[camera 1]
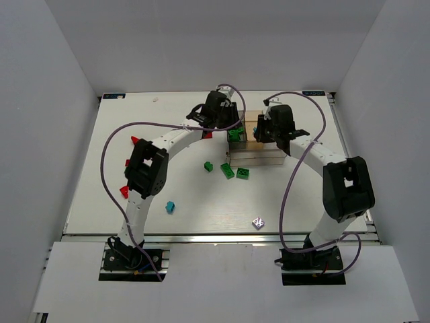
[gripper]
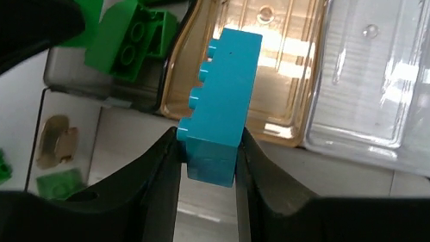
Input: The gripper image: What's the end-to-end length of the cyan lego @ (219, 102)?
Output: Roughly 2.7 inches.
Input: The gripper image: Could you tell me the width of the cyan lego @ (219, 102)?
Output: Roughly 0.9 inches.
